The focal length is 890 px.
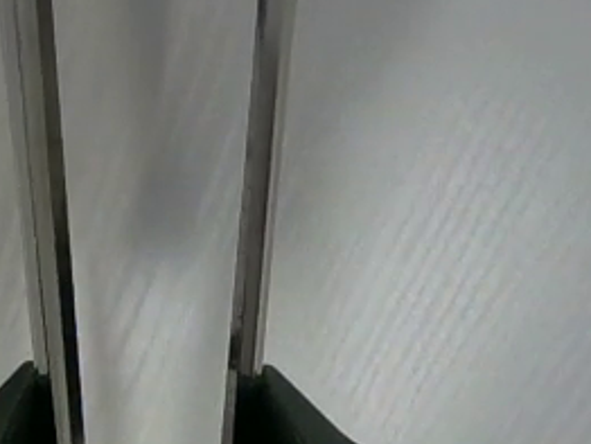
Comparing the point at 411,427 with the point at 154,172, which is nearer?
the point at 154,172

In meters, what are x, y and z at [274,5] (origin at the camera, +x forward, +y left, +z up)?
(0.160, 0.004, 0.038)

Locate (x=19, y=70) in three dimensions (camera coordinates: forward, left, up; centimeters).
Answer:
(15.7, 5.0, 2.7)

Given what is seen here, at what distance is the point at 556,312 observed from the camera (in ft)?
0.63

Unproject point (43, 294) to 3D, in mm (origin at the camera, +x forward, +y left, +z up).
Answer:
(172, 50, -14)

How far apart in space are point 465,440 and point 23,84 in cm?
12.1

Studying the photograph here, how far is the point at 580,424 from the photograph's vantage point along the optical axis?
0.665ft

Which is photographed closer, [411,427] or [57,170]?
[57,170]

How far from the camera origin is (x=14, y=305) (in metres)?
0.17

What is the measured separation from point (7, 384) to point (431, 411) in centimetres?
9.9

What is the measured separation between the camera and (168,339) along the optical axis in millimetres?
180

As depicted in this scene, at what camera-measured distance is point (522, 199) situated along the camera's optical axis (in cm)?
18.1

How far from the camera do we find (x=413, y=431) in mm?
197

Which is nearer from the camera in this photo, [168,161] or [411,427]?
[168,161]

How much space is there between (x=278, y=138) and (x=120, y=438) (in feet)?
0.24

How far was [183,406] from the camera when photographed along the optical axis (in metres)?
0.19

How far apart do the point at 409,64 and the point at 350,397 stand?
7.1 cm

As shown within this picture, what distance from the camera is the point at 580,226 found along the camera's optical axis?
18.5cm

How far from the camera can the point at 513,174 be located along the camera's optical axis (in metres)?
0.18

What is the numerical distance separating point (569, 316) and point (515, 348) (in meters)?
0.01
